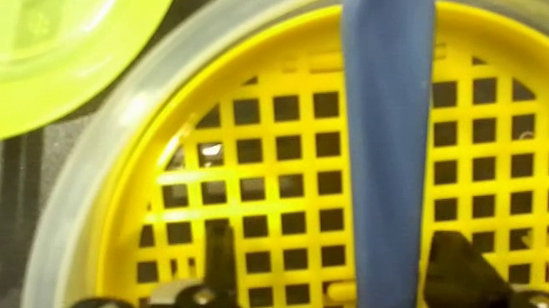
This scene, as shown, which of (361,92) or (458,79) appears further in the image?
(458,79)

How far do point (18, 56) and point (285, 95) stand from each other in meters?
0.080

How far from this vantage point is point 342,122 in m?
0.167

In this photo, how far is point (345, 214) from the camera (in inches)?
6.88

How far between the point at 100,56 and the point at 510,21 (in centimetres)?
10.1

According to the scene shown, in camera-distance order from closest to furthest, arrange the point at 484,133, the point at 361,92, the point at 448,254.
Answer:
the point at 361,92 < the point at 448,254 < the point at 484,133

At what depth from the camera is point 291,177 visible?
17.4cm

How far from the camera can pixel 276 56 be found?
0.152 m

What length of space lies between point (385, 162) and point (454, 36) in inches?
1.86

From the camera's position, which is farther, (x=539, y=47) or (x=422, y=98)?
(x=539, y=47)

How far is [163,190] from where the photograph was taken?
16.9 cm

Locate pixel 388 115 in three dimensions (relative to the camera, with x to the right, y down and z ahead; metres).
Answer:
(0.023, -0.008, 0.128)

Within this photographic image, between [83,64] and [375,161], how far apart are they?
8.5 centimetres

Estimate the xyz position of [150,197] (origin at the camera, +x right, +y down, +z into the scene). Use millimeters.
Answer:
(-34, 12, 168)

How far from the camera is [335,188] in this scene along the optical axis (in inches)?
6.91

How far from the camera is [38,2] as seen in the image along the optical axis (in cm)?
17.8

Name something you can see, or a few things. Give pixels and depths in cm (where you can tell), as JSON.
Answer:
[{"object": "light green bowl", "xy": [109, 61], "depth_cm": 15.0}, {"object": "blue-grey handle", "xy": [387, 153], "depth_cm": 13.2}, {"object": "clear plastic container", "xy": [59, 254]}]

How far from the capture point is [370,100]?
0.415ft
